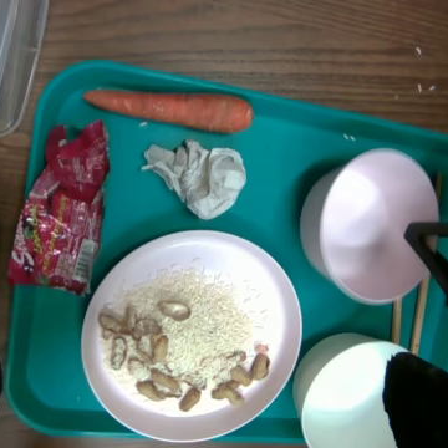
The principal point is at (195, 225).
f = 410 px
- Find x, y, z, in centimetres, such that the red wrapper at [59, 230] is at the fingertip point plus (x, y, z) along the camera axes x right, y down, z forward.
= (-10.0, -2.9, 20.6)
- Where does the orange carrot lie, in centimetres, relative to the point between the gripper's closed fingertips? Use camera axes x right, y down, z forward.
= (1.4, -11.8, 21.0)
